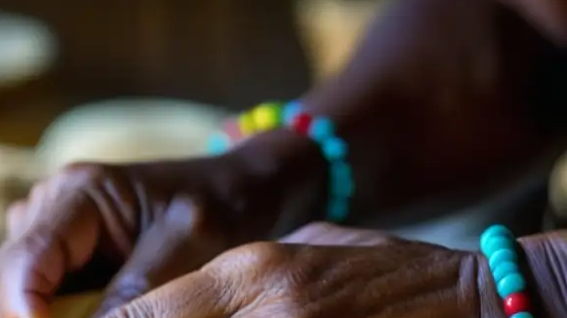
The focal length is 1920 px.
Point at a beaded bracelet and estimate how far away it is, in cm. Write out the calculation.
Pixel: (304, 128)
Opposite edges: (244, 113), (355, 184)
Apparent size = √((355 − 244)² + (184 − 113)²) = 132 px
Real size ≈ 6.0 cm
Depth = focal length × real size ÷ apparent size = 1920 × 6.0 ÷ 132 = 87.3 cm
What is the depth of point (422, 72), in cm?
91.4
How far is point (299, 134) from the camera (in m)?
0.869
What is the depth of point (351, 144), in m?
0.887
